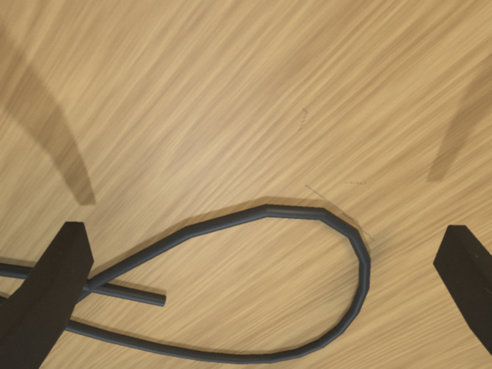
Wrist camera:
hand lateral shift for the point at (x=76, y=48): 48 mm to the left
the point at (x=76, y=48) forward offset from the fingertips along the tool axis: 8 mm
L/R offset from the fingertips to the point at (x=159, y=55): 28 mm to the left
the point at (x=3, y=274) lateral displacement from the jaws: 94 mm to the left
